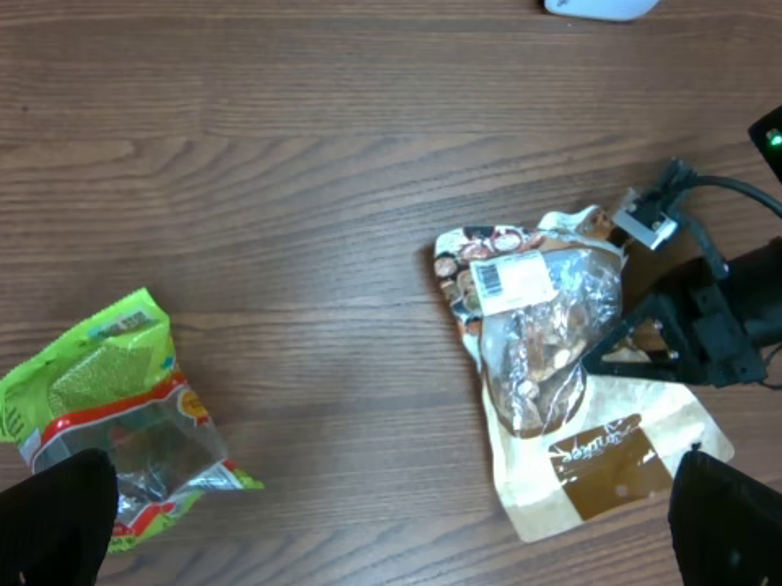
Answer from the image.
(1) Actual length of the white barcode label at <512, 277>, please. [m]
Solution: about 0.053 meters
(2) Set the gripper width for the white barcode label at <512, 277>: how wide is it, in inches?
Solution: about 1.4 inches
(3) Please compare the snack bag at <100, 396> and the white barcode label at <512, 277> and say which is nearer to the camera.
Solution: the snack bag
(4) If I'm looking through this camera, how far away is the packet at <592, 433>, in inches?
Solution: about 15.9 inches
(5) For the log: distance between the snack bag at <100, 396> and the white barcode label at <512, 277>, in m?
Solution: about 0.271 meters
